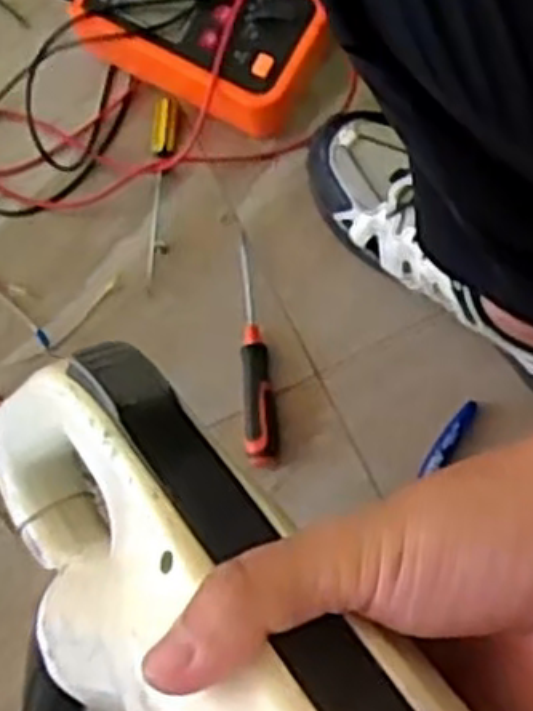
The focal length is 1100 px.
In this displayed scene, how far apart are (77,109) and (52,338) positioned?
0.207 metres

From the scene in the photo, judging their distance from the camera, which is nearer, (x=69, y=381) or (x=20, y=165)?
(x=69, y=381)

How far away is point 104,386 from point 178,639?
0.310 ft

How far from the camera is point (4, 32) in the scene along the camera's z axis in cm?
83.8

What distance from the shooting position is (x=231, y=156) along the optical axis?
79.8 cm

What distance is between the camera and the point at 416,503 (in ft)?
0.868

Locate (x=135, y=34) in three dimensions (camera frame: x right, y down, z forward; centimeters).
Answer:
(-8.9, -21.9, 75.6)

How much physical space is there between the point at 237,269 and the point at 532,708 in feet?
1.737

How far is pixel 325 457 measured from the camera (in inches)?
29.41

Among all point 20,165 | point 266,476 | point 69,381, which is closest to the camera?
point 69,381

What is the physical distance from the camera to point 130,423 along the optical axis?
32.4 centimetres

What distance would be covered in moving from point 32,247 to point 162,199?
0.323 ft

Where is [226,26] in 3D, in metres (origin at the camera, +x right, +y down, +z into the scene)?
(-0.027, -0.225, 0.753)

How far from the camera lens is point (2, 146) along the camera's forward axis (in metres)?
0.818

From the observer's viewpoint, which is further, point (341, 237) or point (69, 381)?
point (341, 237)

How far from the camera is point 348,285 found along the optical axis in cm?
77.6

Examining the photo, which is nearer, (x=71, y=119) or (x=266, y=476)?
(x=266, y=476)

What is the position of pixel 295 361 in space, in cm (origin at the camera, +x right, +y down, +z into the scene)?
(2.1, 0.4, 76.9)

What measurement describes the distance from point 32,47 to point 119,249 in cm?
17.4

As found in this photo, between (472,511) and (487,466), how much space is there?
0.012 metres

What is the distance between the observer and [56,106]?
86.7cm

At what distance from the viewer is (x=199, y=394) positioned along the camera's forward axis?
75.4 centimetres

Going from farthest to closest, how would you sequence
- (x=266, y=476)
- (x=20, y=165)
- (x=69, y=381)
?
(x=20, y=165) → (x=266, y=476) → (x=69, y=381)
